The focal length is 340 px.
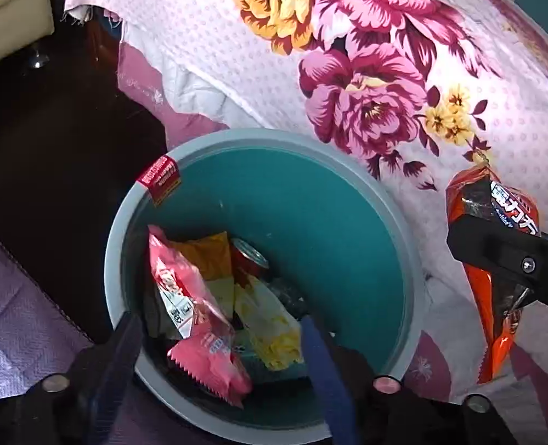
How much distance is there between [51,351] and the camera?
0.407ft

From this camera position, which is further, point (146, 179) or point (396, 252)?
point (396, 252)

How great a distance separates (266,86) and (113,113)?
2.159 ft

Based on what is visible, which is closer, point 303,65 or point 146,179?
point 146,179

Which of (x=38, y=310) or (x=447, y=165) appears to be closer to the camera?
(x=38, y=310)

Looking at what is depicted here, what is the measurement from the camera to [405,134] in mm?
287

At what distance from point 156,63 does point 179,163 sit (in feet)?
0.993

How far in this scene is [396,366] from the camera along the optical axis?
0.212 metres

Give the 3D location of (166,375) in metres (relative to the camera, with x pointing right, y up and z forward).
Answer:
(-0.062, -0.091, 0.179)

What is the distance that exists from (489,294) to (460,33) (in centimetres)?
24.5

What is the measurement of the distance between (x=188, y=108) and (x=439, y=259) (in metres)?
0.372

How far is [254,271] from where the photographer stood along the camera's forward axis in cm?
37.1

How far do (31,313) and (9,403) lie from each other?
96 millimetres

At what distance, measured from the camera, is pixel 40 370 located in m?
0.112

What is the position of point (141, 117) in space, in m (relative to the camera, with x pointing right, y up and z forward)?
(-0.348, 0.288, 0.829)

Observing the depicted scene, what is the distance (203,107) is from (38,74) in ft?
2.609

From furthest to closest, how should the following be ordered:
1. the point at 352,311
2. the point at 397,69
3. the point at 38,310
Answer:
1. the point at 352,311
2. the point at 397,69
3. the point at 38,310

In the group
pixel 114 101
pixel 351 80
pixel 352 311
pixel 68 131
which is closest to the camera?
pixel 351 80

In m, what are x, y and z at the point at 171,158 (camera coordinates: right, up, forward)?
(-0.074, 0.047, 0.237)

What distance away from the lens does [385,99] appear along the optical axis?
275 mm

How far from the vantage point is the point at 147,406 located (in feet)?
0.520

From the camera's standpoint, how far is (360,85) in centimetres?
27.9

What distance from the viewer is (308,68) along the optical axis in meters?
0.300
